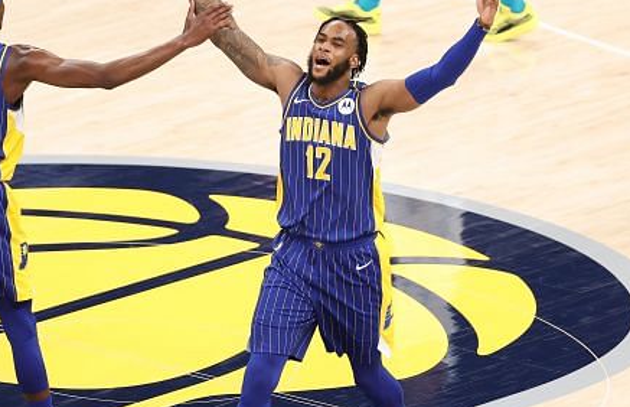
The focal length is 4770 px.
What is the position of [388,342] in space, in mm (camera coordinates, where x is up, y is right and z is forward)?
(-507, 268, 17389)

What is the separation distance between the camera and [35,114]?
2745 centimetres

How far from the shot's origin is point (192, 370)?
2042 cm

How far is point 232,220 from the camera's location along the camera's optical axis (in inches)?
941

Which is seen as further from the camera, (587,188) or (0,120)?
(587,188)

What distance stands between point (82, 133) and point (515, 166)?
8.83ft

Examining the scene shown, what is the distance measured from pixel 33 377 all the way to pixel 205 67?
11.2 metres

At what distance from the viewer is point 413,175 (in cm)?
2527

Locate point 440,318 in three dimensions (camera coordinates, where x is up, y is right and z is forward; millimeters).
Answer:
(-517, 566, 21514)

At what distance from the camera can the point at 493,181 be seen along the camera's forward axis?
2502 centimetres

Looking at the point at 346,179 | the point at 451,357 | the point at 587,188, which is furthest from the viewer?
the point at 587,188

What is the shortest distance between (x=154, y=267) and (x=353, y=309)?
5.74 m

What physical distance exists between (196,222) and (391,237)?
1.06 metres

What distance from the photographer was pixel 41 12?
30.8m

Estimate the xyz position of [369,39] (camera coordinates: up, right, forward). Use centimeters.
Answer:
(102, 34, 2975)

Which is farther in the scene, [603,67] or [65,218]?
[603,67]

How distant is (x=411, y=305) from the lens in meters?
21.8

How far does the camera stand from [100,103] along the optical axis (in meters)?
27.8

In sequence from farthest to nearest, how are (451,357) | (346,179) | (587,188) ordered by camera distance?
(587,188)
(451,357)
(346,179)

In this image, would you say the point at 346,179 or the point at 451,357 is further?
the point at 451,357

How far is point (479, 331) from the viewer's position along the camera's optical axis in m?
21.2

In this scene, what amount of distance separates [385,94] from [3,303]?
1799 mm

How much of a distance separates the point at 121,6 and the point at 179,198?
21.9 feet
